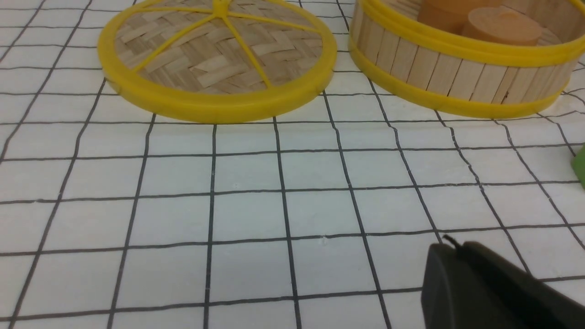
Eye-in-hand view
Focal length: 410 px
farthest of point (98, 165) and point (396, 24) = point (396, 24)
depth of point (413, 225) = 0.270 m
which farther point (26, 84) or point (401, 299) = point (26, 84)
